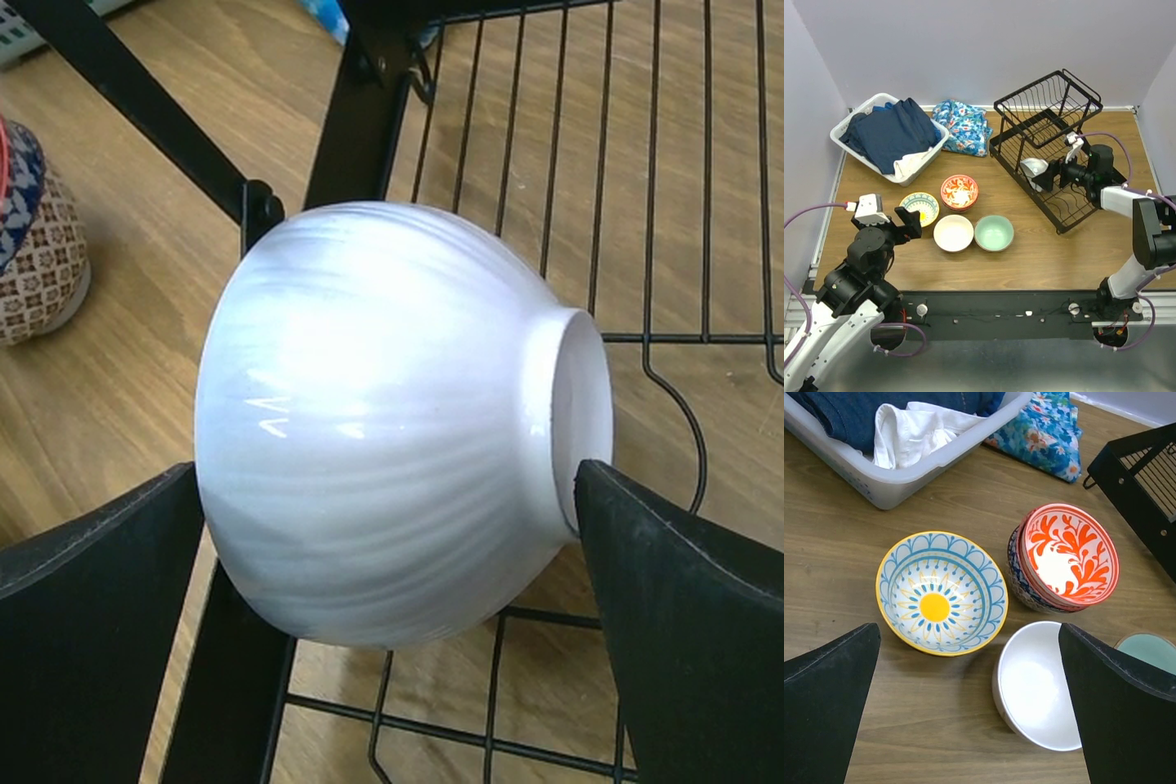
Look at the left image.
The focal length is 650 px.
Going 24 centimetres along the direction the fingers point: short of the dish rack at pixel column 359, row 116 still?
No.
Determine the left-right offset of the dish rack at pixel column 359, row 116 from the fingertips.
1.2 centimetres left.
Determine whether the white bowl at pixel column 376, row 424 is within 2 centimetres of the end-effector fingertips.
No.
